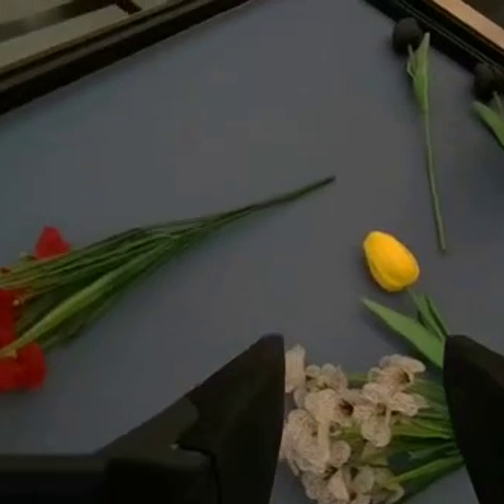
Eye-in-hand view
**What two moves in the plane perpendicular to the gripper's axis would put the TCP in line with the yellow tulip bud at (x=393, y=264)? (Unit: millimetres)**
Move the gripper 39 millimetres to the right and 59 millimetres down.

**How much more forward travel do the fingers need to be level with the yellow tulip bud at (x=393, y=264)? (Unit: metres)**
Approx. 0.243 metres.

